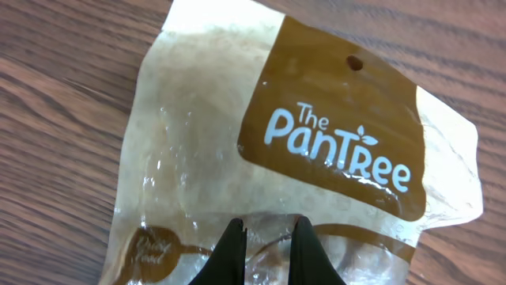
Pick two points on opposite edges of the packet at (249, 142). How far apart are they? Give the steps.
Real size ~ 16.6 cm
Edge pixels: (123, 142), (476, 142)
Size in the image = 476 - 123 = 353 px
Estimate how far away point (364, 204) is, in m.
0.105
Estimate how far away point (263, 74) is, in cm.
10.6
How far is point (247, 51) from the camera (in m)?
0.107
